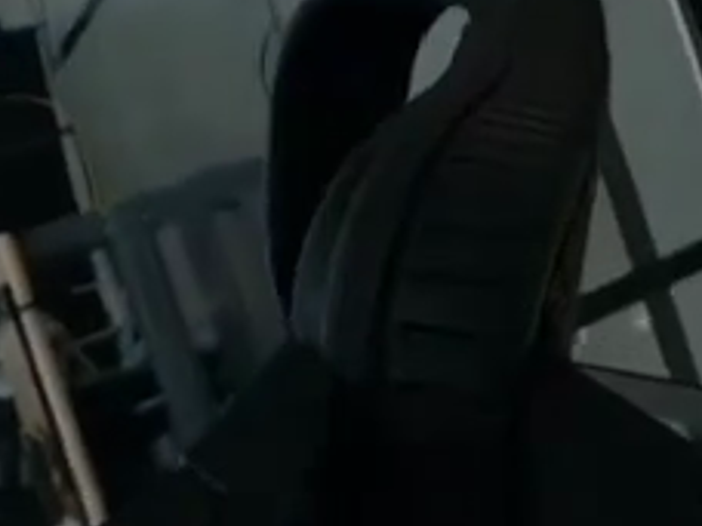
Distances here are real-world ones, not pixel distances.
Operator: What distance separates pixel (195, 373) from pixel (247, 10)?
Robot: 102 centimetres
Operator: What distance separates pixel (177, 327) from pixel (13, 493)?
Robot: 88 centimetres
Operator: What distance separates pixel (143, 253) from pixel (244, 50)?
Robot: 68 centimetres
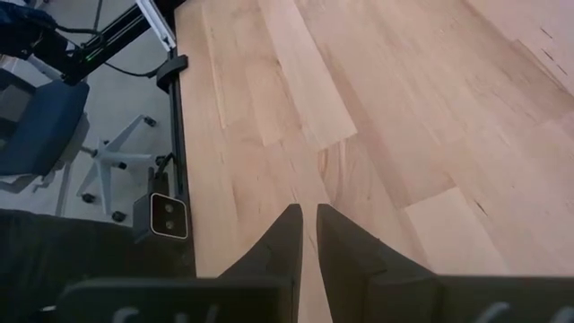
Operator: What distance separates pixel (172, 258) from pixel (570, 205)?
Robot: 31 centimetres
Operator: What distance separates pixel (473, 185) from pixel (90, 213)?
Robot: 214 centimetres
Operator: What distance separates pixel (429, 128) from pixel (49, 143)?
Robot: 167 centimetres
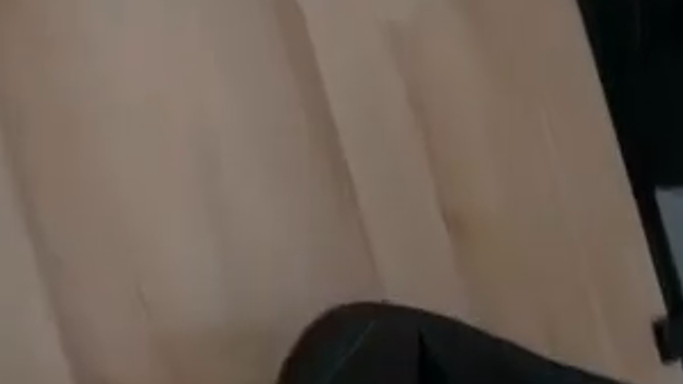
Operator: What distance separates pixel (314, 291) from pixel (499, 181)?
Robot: 13 centimetres
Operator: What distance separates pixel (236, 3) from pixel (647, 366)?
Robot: 30 centimetres
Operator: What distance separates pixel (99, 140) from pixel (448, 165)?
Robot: 17 centimetres
